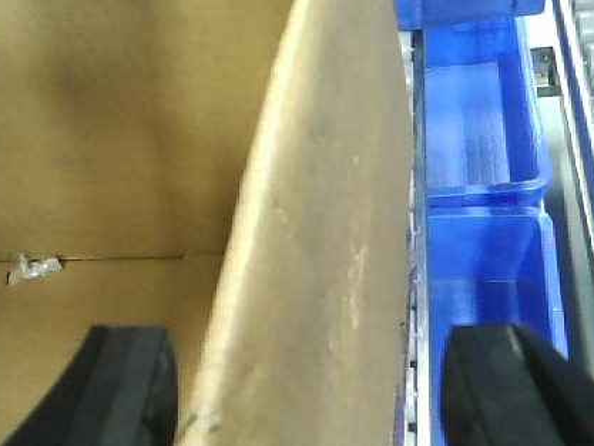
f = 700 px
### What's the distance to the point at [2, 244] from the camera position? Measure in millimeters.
418 millimeters

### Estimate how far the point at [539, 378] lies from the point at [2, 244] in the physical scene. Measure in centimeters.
38.2 centimeters

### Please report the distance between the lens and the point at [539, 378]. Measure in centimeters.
9.5 centimeters

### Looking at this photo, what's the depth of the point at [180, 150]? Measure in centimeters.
33.7 centimeters

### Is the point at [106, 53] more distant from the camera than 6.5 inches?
yes

